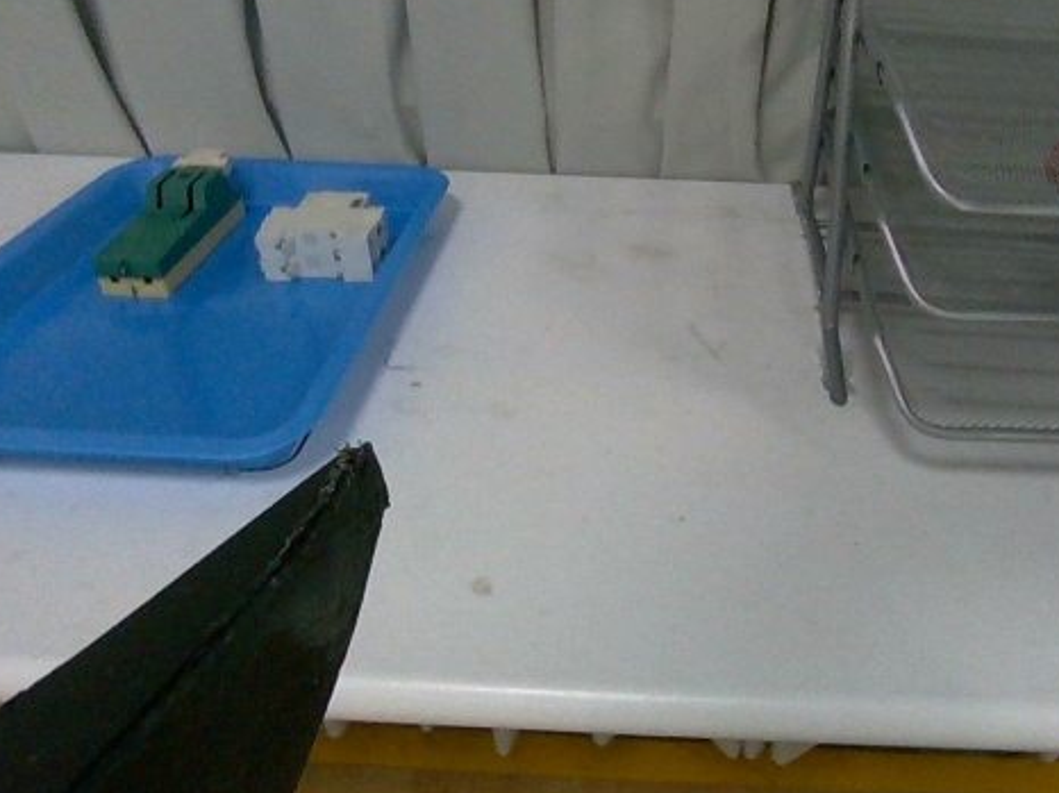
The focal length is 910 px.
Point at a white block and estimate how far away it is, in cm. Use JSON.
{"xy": [321, 237], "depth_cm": 60.1}
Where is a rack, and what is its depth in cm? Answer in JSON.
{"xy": [846, 119], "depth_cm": 49.5}
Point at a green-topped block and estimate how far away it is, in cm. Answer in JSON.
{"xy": [164, 228], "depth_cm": 62.0}
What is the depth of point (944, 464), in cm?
47.8
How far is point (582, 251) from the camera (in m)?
0.657
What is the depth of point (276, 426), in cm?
49.1
